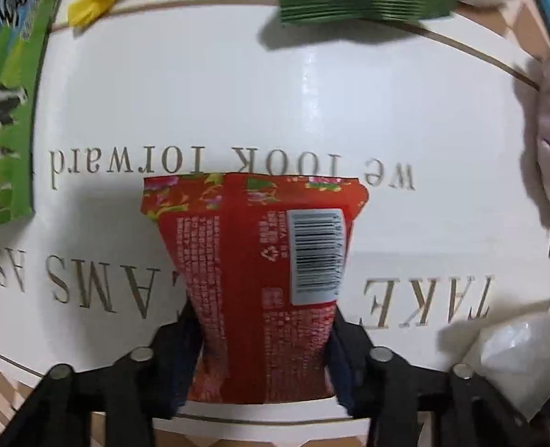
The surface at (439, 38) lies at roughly 9.0 cm from the camera.
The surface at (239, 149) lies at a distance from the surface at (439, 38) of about 10.1 cm.
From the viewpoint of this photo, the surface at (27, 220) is 10.5 cm away.
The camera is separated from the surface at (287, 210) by 7.9 cm.
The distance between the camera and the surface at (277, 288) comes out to 8.0 cm.
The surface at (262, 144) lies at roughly 10.1 cm from the camera.
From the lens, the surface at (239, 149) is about 10.1 cm away.
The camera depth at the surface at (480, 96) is 9.6 cm.
